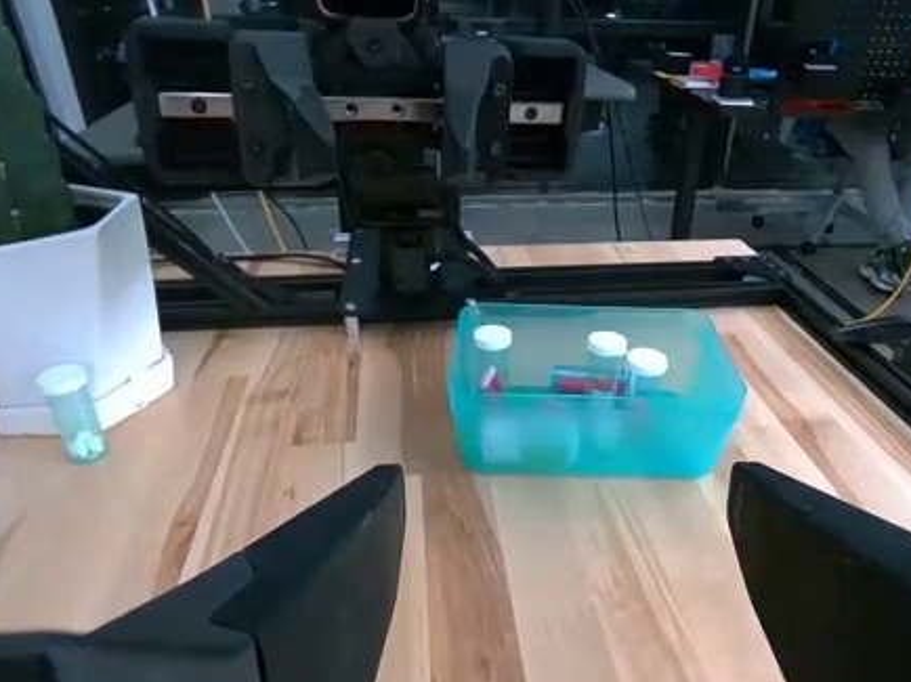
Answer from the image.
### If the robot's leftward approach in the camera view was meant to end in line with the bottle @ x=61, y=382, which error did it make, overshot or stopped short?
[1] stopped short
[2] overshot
1

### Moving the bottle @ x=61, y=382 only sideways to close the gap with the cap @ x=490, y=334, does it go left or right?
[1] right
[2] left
1

